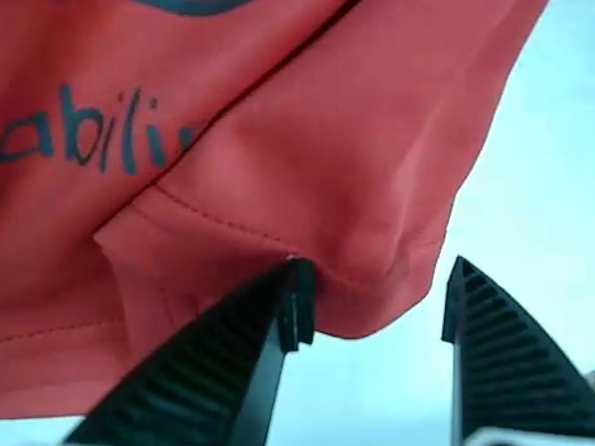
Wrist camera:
Taking depth into account, the spot at (265, 229) and the spot at (143, 206) are 29 mm apart.
Looking through the camera, the spot at (265, 229) is about 140 mm away.
The z-distance from the camera to the spot at (307, 405) is 197 mm.
The camera's distance to the spot at (404, 371) is greater than its distance to the spot at (102, 294) by 32 mm.
